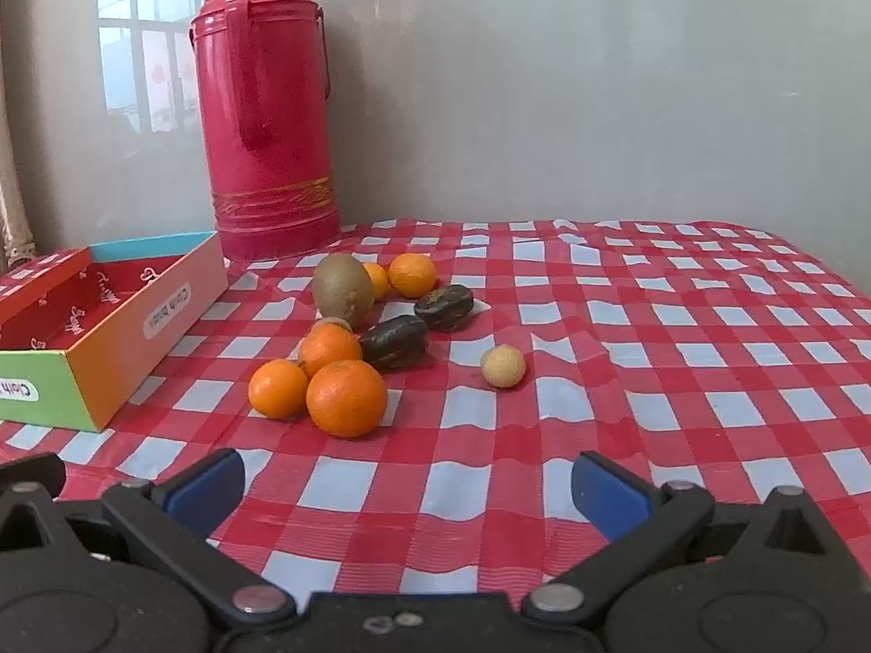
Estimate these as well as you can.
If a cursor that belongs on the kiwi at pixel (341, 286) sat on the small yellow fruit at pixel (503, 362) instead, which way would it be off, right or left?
right
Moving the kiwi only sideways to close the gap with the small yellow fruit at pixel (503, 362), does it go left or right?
right
